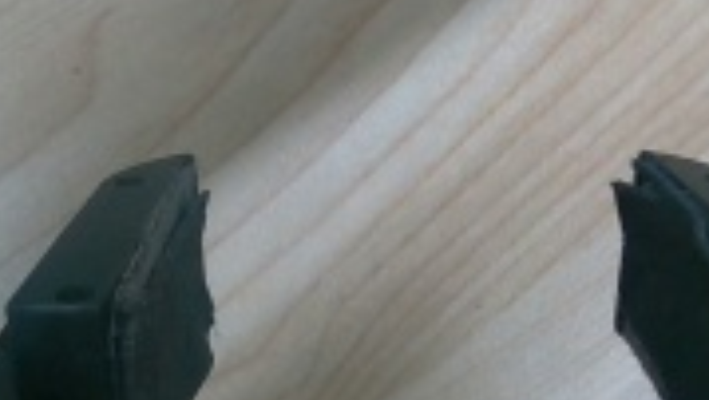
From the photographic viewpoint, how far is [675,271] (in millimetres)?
95

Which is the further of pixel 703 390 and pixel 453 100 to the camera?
pixel 453 100

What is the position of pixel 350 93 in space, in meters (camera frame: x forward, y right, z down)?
(0.155, -0.001, -0.019)

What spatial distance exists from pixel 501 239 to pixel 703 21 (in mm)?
57

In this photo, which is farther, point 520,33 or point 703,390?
point 520,33

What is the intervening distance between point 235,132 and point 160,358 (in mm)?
71

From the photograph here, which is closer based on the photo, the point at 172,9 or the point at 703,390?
the point at 703,390

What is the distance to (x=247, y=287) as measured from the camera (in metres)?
0.146

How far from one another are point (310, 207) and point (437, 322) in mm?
29

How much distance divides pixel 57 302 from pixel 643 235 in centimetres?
6.6

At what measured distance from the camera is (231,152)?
152 mm

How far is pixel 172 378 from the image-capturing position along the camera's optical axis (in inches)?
3.61

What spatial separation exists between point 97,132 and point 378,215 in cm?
5.1

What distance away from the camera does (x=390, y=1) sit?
15.9 centimetres

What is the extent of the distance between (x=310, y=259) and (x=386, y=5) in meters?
0.049

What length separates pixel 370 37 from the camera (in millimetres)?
157

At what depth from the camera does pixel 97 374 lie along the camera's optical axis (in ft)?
0.248

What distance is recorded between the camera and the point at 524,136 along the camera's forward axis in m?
0.154

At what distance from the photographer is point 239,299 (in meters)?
0.146

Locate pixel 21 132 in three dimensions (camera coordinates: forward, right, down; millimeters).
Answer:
(151, -58, -12)

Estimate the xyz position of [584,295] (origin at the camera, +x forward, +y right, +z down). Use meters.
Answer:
(0.148, 0.040, 0.017)
